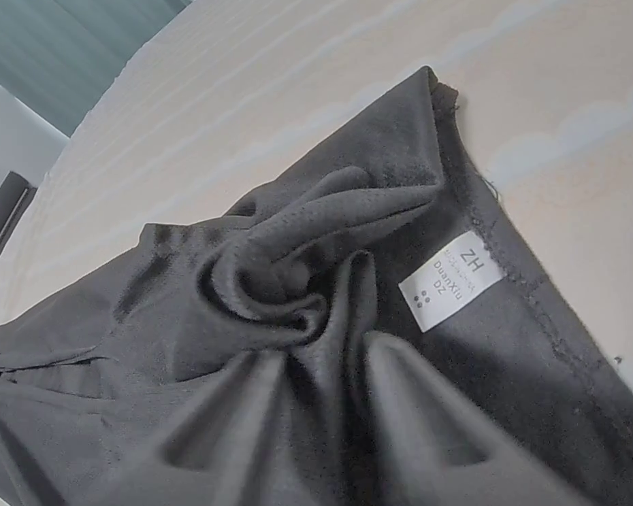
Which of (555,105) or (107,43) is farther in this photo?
(107,43)

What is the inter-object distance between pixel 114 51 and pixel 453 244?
2137mm

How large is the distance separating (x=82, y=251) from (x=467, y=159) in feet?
1.293

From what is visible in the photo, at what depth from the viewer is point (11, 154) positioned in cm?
186.6

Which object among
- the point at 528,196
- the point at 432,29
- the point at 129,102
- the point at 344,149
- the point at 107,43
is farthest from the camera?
the point at 107,43

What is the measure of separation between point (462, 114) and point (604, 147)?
59 millimetres

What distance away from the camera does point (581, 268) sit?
0.288 ft

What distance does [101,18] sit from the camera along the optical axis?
1.366m

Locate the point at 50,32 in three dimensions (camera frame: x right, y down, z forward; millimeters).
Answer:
(-1523, -1128, 1410)

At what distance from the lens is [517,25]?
12.9 centimetres

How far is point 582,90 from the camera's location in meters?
0.101

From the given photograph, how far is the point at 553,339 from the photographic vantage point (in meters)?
0.085

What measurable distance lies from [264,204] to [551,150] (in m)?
0.117

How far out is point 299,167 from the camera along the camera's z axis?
0.495 ft

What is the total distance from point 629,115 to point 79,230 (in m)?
0.514

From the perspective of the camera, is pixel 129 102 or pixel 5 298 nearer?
pixel 5 298

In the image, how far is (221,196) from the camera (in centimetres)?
21.8

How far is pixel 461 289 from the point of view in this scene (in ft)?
0.347

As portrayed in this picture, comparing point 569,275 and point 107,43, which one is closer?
point 569,275

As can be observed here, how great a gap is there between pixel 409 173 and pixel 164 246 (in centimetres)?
11.9

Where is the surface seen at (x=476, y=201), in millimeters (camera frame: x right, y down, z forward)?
(54, -15, 112)

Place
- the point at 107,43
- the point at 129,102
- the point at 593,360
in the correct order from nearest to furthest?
the point at 593,360, the point at 129,102, the point at 107,43

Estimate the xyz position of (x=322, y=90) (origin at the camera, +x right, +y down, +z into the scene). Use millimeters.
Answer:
(4, -100, 203)
